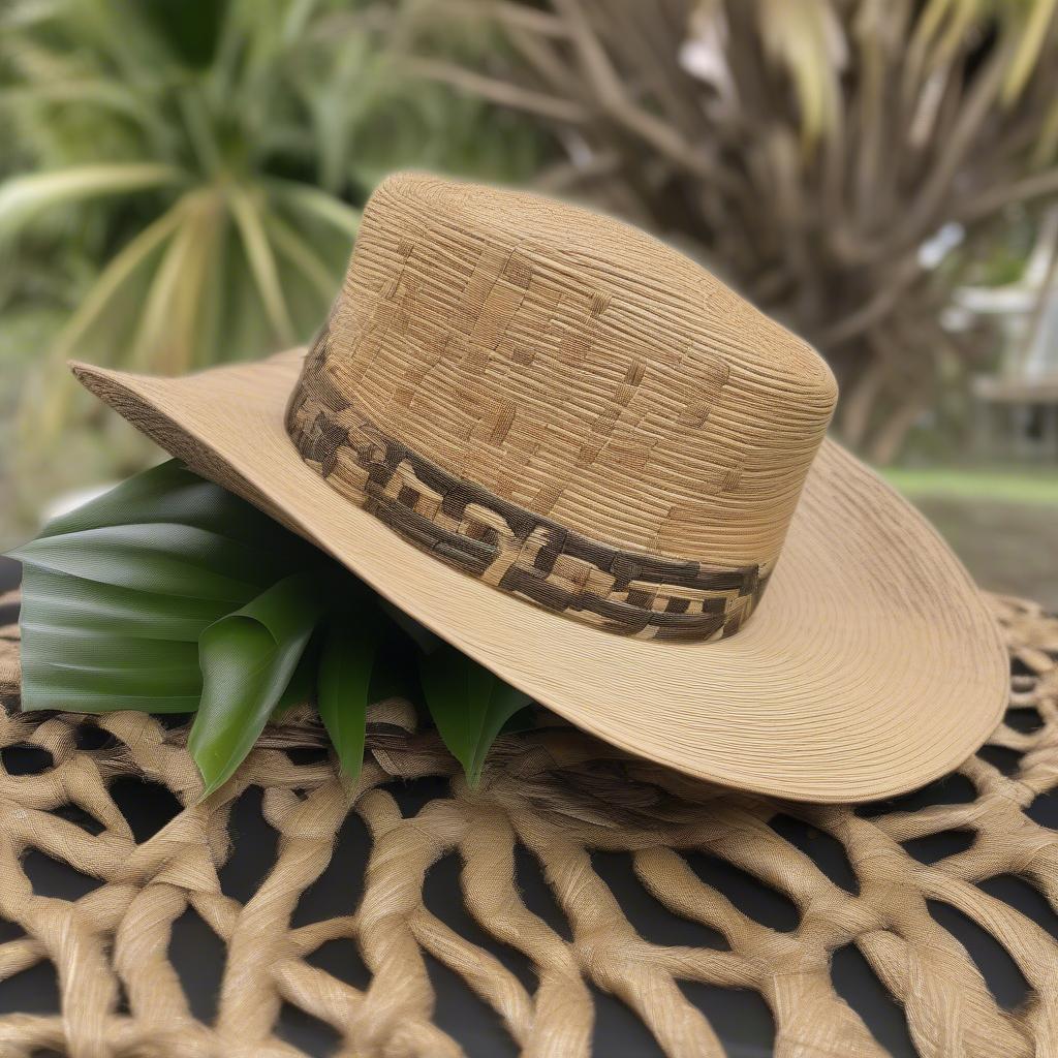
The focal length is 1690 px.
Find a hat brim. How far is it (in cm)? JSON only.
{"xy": [703, 712], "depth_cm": 58.3}
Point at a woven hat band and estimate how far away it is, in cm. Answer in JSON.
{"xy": [507, 530], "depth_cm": 60.7}
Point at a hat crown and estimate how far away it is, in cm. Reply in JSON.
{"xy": [577, 368], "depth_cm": 60.4}
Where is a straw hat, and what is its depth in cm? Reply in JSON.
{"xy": [608, 497], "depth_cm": 61.6}
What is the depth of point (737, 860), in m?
0.563
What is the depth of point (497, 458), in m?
0.610
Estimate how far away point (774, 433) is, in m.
0.625
